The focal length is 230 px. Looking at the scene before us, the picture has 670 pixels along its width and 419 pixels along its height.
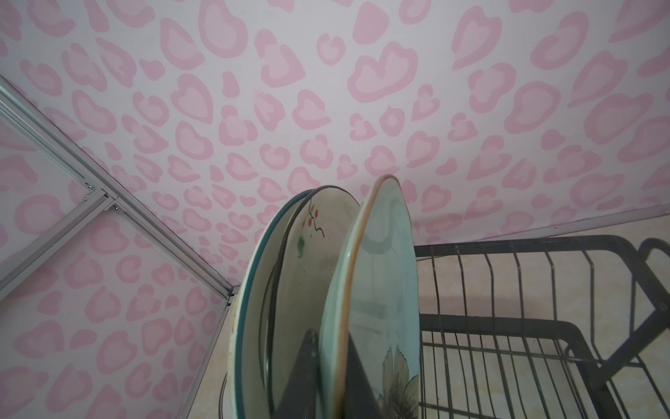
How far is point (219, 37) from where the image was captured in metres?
0.34

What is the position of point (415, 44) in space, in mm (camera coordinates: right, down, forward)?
(124, -211, 321)

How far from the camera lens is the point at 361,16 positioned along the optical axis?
1.017 ft

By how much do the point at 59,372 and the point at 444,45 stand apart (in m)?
0.79

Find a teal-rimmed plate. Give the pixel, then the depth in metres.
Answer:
(254, 290), 0.124 metres

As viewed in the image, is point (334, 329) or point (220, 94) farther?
point (220, 94)

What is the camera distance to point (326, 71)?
0.35 meters

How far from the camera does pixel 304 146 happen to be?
16.92 inches

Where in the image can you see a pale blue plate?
(380, 283)

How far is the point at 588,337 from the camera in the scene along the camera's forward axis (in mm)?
336

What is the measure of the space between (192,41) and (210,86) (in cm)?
5.8

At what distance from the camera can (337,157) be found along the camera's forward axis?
1.434 ft

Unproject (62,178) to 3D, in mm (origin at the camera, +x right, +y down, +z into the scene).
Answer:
(-519, -57, 459)

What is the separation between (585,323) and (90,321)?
85.4 cm

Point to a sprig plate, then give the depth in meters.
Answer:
[318, 246], 0.179 meters

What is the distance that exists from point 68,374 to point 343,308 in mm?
620

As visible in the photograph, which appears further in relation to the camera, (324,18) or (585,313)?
(585,313)

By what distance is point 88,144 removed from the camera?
0.47 metres

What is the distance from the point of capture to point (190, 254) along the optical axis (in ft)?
2.13

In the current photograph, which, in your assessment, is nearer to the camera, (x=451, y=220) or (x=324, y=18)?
(x=324, y=18)
